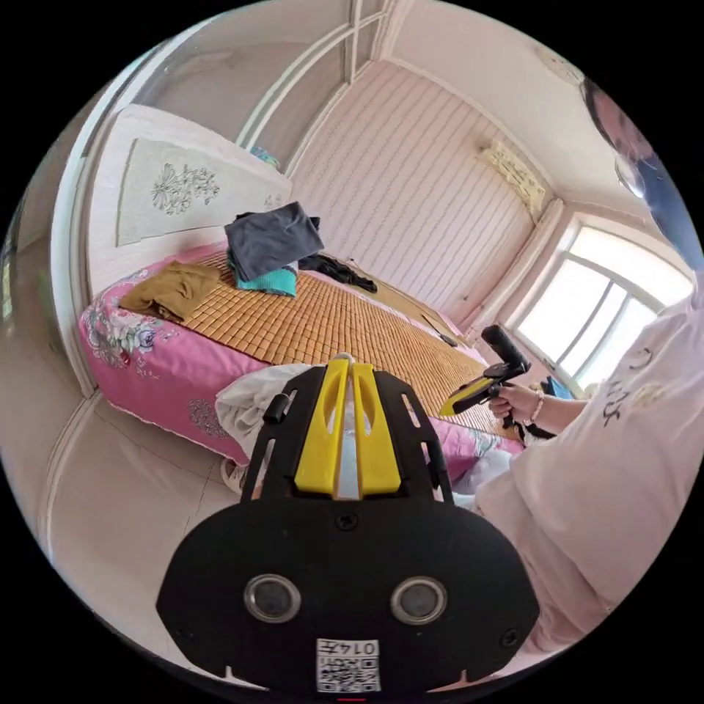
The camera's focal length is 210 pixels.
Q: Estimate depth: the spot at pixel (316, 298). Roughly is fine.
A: 96cm, roughly.
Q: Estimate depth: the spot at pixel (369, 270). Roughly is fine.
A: 228cm, roughly.
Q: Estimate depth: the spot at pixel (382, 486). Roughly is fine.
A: 6cm, roughly.
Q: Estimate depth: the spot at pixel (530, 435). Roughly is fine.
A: 83cm, roughly.
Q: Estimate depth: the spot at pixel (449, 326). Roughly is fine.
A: 217cm, roughly.
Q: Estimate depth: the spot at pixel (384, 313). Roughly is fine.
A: 133cm, roughly.
